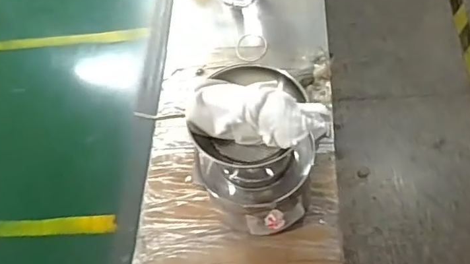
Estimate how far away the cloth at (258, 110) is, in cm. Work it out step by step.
Endpoints: (187, 107), (331, 121)
Real size ~ 14.8 cm
Apparent size = sqrt((331 - 187)**2 + (121 - 107)**2) = 145 px
Focal length ~ 490 px
Distance from the camera = focal length * real size / apparent size = 490 * 14.8 / 145 = 50.0 cm
